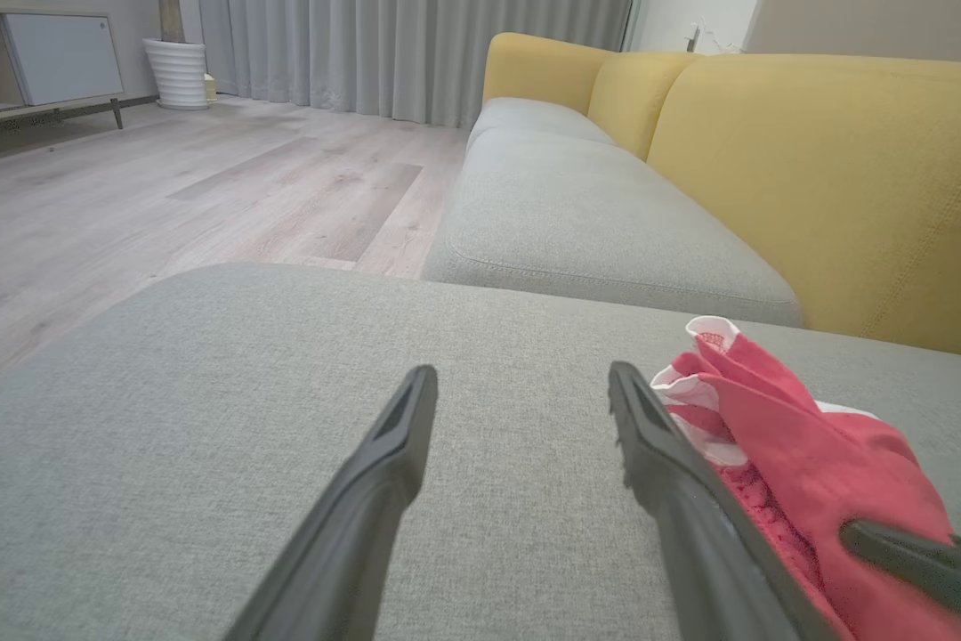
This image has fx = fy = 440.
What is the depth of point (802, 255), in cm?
70.7
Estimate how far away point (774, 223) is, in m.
0.78
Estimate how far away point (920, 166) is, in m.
0.53
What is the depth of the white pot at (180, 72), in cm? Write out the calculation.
Actual span ≈ 28.0 cm
Edge pixels: (154, 75), (205, 71)
Span in pixels = √((205 − 154)² + (75 − 71)²) = 51 px
Depth = focal length × actual span / span in pixels = 440 × 28.0 / 51 = 241.6 cm
